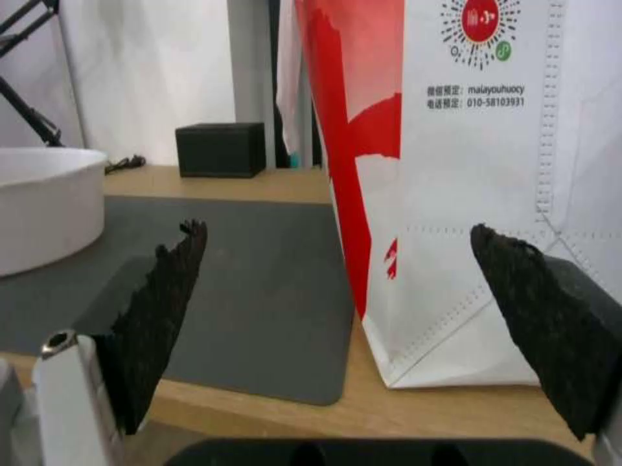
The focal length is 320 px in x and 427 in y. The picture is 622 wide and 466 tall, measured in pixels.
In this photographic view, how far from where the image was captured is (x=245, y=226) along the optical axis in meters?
0.557

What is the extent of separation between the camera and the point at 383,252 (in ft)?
0.789

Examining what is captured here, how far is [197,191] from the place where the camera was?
2.412 feet

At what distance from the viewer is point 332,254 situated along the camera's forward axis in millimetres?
466

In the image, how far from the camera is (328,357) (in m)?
0.297

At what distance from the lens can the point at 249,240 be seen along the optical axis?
51.1cm

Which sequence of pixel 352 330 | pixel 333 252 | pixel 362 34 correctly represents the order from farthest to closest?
pixel 333 252 → pixel 352 330 → pixel 362 34

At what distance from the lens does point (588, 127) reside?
0.204 m

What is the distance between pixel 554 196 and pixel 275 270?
12.28 inches

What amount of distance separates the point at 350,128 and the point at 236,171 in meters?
0.605

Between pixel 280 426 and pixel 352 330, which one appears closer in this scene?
pixel 280 426

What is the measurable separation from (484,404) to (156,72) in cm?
99.8

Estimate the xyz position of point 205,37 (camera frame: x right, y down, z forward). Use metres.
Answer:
(-0.296, -0.402, 0.858)

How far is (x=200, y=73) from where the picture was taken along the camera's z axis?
2.903 feet

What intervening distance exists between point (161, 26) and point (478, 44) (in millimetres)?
926

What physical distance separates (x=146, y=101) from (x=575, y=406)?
1.081 m

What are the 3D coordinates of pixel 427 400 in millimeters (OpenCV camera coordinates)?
(92, 101, 253)

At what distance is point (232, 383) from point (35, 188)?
35.5 cm

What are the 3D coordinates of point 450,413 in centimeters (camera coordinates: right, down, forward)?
(10.6, 10.4, 24.3)

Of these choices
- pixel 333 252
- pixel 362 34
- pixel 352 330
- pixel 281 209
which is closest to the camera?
pixel 362 34

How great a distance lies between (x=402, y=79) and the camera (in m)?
0.216

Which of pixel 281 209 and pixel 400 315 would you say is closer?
pixel 400 315
